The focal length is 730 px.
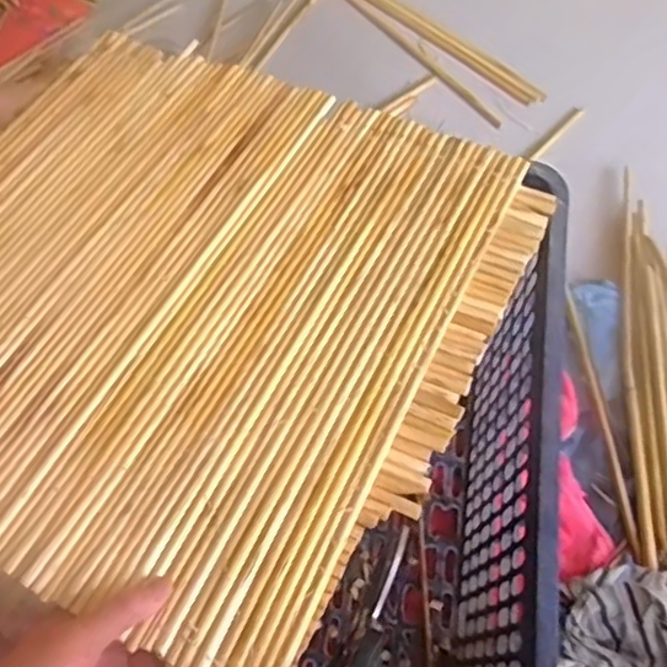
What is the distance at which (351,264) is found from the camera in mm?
574

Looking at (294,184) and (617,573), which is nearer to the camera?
(294,184)

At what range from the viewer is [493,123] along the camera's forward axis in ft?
3.489

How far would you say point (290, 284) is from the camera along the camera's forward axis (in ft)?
1.842

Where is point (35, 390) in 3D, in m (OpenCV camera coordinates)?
(-0.210, 0.040, 0.494)

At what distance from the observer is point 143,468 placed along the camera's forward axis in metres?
0.464

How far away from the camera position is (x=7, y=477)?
45.5cm

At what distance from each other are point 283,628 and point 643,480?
543mm

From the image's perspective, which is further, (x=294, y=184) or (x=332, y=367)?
(x=294, y=184)

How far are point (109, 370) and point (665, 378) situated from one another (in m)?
0.649

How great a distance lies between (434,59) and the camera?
44.69 inches

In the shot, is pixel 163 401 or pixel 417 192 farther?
pixel 417 192

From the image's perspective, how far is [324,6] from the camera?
1160mm

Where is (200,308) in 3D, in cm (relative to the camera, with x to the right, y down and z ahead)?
(-10.1, -1.8, 54.3)

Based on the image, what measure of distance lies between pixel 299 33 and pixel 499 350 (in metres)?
0.617

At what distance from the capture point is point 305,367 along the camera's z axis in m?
0.516

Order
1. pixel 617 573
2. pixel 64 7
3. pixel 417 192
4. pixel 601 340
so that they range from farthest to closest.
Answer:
pixel 64 7
pixel 601 340
pixel 617 573
pixel 417 192

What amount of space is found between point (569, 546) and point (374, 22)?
0.821m

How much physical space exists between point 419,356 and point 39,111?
41.9 cm

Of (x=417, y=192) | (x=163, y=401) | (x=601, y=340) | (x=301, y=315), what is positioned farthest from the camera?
(x=601, y=340)

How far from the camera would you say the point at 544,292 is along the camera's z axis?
1.991 feet

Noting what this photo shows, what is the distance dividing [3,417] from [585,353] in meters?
0.670

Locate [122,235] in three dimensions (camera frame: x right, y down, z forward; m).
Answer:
(-0.172, -0.079, 0.579)
